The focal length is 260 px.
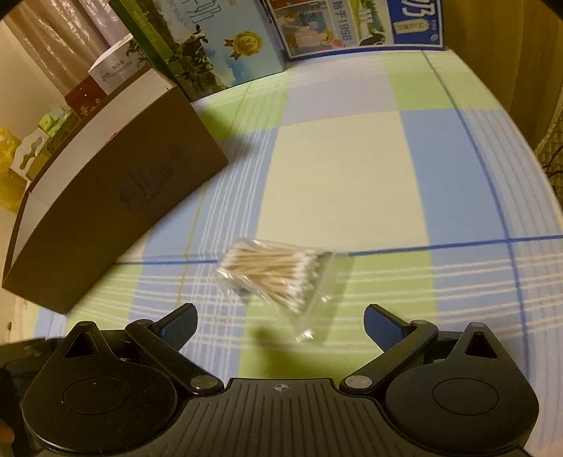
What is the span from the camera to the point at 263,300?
0.208 m

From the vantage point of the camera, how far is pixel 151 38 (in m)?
0.291

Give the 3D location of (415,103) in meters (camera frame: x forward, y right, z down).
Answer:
(0.252, 0.161, -0.168)

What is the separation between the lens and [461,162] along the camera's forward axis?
200 mm

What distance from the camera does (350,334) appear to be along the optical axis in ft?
0.570

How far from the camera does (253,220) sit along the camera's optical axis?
9.77 inches

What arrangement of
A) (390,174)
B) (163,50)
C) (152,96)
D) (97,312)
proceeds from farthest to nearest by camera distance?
(152,96) → (163,50) → (97,312) → (390,174)

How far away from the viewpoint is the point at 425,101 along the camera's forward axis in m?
0.249

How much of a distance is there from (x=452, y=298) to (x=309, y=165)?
0.594 ft

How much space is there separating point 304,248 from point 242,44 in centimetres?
34.5

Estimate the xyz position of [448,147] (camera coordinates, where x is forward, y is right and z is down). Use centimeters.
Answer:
(21.2, 16.8, -9.6)

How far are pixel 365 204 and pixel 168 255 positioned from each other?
0.675 feet

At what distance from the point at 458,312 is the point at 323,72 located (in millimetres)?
366

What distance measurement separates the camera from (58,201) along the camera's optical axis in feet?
0.637

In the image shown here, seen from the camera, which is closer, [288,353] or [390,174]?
[288,353]

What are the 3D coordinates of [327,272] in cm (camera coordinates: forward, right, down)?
(19.8, 3.5, 2.2)

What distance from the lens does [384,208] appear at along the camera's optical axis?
209 millimetres

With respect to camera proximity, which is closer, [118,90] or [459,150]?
[459,150]

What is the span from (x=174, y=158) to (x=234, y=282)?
0.497 ft

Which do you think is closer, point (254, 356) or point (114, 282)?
point (254, 356)

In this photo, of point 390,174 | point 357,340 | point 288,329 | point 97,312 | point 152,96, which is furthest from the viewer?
point 152,96

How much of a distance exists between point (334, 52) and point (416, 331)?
450 millimetres

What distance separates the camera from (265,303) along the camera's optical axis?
0.207 metres
